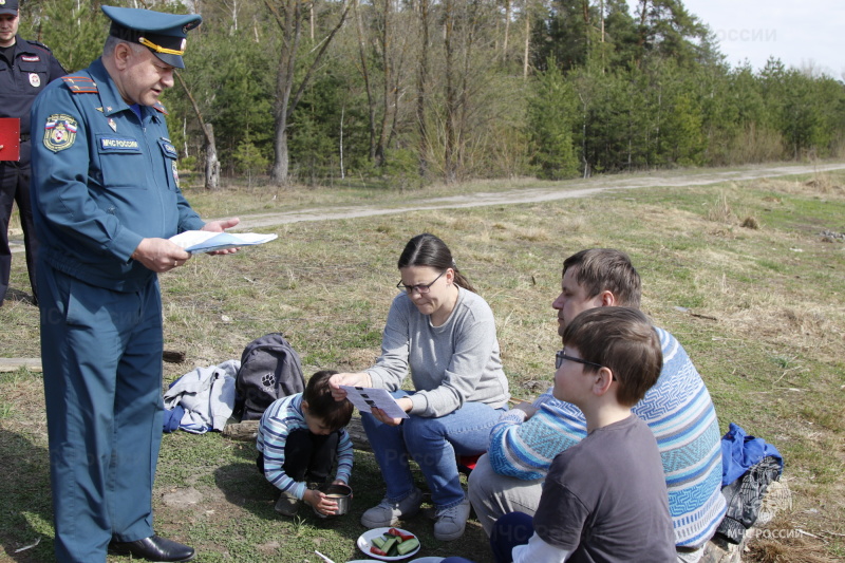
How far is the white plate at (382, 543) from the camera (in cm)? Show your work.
Opposite edges: (356, 544), (419, 544)
True size ≈ 28.1 cm
Apparent size = 419 − 356 = 63 px
Focal length ≈ 760 px
Distance = focal length × true size / apparent size = 760 × 28.1 / 63 = 339.0 cm
